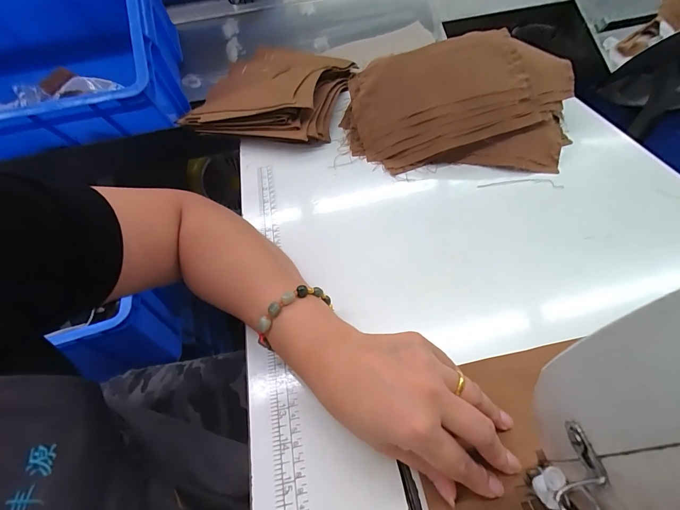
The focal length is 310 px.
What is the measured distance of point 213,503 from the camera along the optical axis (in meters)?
0.348

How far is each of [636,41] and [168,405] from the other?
1.177 meters

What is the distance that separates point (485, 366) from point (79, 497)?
32.4 centimetres

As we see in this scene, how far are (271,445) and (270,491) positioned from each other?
0.029 m

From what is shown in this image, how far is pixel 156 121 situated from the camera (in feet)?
1.729

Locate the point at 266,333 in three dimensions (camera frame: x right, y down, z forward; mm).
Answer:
(-61, 65, 259)

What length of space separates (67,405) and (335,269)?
37.8cm

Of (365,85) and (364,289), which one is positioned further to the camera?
(364,289)

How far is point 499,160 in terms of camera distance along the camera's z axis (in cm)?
40.9

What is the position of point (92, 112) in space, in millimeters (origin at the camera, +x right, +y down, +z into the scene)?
(-378, -217, 480)

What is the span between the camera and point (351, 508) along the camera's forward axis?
222mm

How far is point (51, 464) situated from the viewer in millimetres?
204

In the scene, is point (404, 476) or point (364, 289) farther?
point (364, 289)

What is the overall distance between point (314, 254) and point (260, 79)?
31.8 centimetres

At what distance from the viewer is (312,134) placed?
1.477ft

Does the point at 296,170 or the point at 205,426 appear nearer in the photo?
the point at 205,426

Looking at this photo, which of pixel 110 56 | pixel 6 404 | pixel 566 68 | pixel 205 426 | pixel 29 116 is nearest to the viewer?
pixel 6 404

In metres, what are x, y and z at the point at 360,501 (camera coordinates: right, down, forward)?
(0.015, 0.175, 0.223)

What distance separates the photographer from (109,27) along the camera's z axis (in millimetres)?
622

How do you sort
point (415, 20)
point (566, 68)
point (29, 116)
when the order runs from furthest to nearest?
point (415, 20) > point (29, 116) > point (566, 68)

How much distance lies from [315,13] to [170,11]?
0.326 meters

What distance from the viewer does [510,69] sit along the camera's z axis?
1.305 feet

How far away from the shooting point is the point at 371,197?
44.4 centimetres
